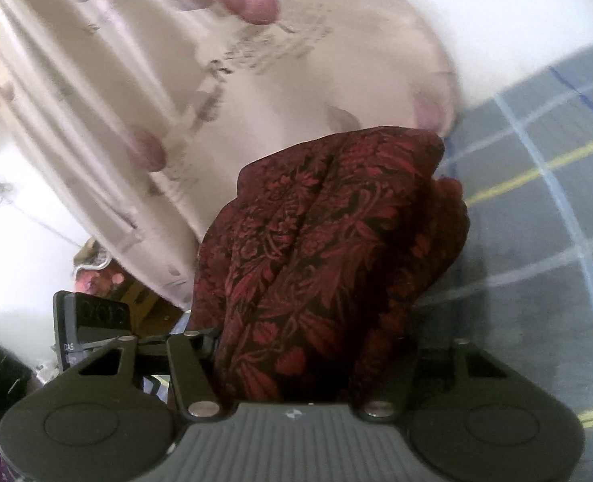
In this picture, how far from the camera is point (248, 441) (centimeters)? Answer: 5 cm.
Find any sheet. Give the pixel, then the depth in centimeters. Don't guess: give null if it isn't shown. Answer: (537, 223), 17 cm
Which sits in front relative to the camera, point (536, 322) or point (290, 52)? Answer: Point (536, 322).
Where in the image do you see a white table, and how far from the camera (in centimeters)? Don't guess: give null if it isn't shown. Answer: null
